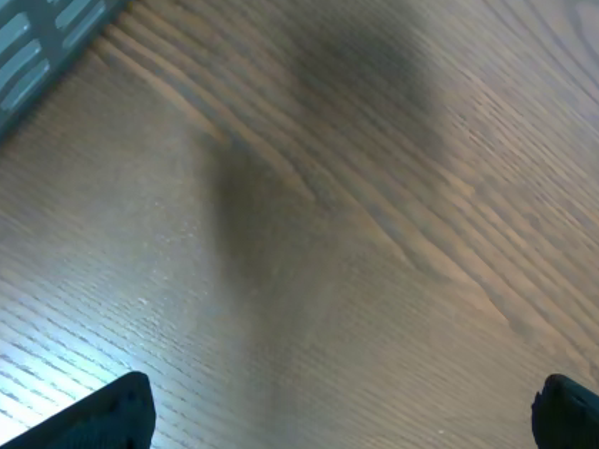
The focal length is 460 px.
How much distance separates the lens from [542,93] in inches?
13.14

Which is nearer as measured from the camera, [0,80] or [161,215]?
[0,80]

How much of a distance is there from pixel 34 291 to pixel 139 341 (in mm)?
57

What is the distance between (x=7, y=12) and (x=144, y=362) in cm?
17.4

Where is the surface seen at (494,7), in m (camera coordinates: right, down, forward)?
(0.143, -0.159, 0.330)

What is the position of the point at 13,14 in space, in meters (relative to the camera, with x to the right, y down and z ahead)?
(-0.090, -0.066, 0.156)

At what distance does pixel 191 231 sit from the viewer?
26.7cm

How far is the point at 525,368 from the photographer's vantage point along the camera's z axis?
0.310 metres

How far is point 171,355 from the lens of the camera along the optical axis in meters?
0.258

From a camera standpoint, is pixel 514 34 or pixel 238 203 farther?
pixel 514 34

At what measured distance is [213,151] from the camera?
0.900ft

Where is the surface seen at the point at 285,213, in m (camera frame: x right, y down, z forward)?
(-0.008, -0.007, 0.281)

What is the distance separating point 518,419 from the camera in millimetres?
305

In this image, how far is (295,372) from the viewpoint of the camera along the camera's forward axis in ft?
0.895

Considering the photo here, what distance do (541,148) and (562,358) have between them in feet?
0.509

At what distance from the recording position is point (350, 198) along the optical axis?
29.1 centimetres

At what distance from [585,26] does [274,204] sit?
0.951ft

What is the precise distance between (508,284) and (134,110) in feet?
0.866

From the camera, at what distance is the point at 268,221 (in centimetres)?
27.8

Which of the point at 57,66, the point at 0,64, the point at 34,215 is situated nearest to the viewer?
the point at 0,64

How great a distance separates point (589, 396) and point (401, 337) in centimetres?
22.1

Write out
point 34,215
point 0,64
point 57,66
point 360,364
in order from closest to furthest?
point 0,64 → point 57,66 → point 34,215 → point 360,364

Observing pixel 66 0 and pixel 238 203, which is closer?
pixel 66 0
